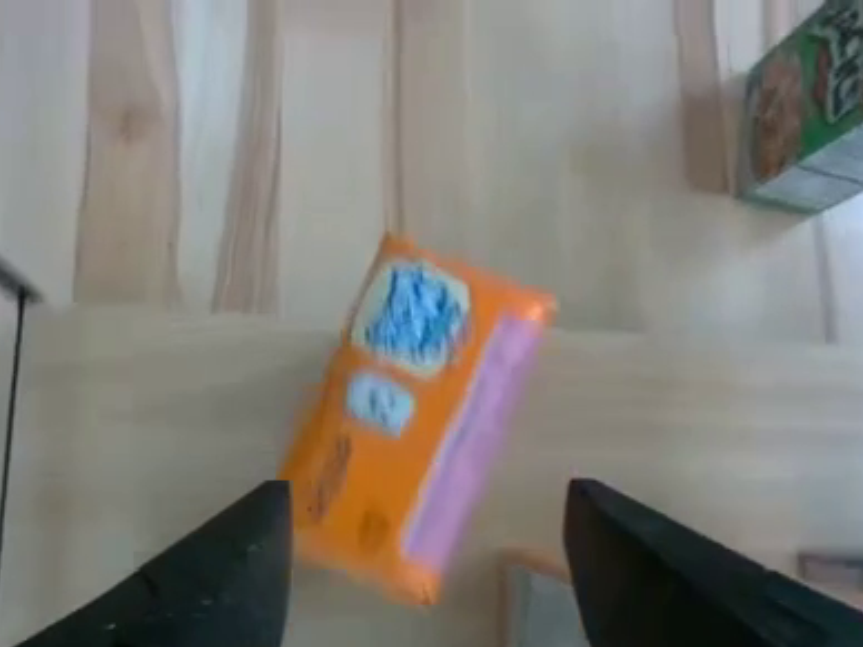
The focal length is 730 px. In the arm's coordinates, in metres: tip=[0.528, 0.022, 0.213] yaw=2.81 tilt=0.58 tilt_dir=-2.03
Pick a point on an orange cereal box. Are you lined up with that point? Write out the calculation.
Orange cereal box: pixel (390, 459)
Where the gripper would land: (416, 527)
Gap right in the image ≈ -0.006 m
Gap up in the image ≈ 0.014 m
Image right, in the arm's axes = (cos(yaw), sin(yaw)) = (cos(2.81), sin(2.81)) = (-0.946, 0.326)
Image up, in the arm's axes = (-sin(yaw), cos(yaw)) = (-0.326, -0.946)
Move = gap right × image right + gap up × image up = -0.006 × (-0.946, 0.326) + 0.014 × (-0.326, -0.946) = (0.001, -0.015) m
Target = tip + move = (0.528, 0.022) + (0.001, -0.015) = (0.529, 0.007) m
Length of the move = √(0.001² + (-0.015)²) = 0.015 m
Lined up (within 0.02 m)? 0.015 < 0.02, so yes
